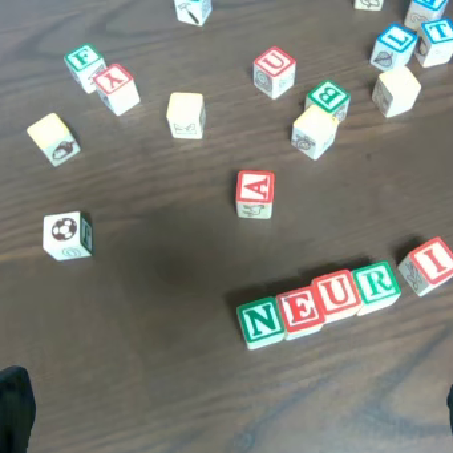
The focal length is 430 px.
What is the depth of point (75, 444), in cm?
31.4
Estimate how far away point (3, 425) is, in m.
0.087
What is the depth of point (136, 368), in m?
0.334
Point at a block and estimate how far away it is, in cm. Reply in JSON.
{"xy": [429, 266], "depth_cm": 32.4}
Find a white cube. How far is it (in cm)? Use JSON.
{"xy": [397, 40], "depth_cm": 41.5}
